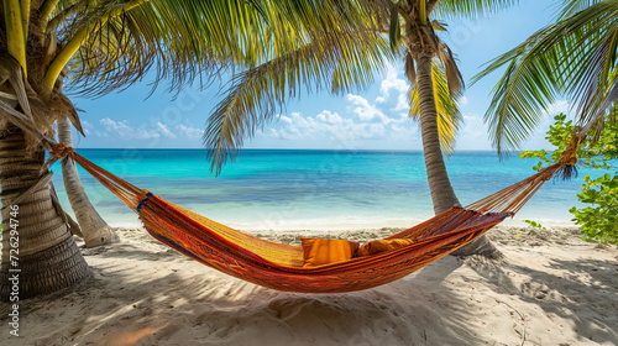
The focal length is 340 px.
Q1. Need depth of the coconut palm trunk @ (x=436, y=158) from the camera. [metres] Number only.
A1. 2.8

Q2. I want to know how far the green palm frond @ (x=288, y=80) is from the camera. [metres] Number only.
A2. 2.8

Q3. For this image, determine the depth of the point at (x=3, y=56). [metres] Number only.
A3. 1.7

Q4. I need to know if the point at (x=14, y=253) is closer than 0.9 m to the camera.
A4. No

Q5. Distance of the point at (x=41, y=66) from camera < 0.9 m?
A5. No

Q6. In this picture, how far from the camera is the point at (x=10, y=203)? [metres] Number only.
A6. 1.9

